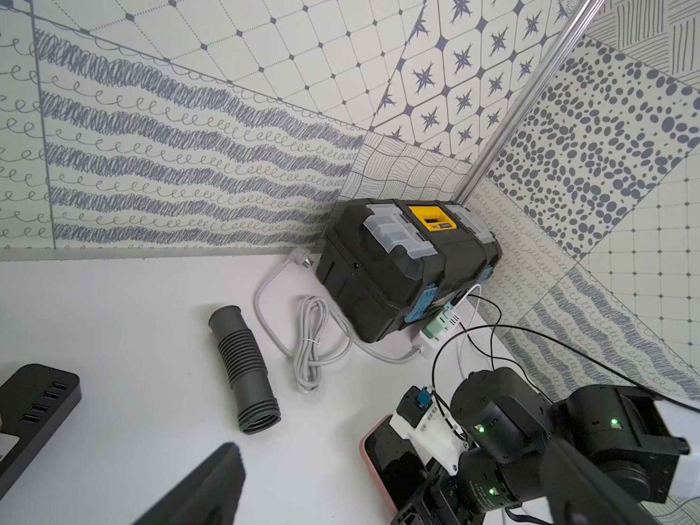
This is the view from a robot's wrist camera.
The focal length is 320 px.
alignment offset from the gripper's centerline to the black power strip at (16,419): left 333 millimetres, down 145 millimetres
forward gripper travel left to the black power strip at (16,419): 138 millimetres
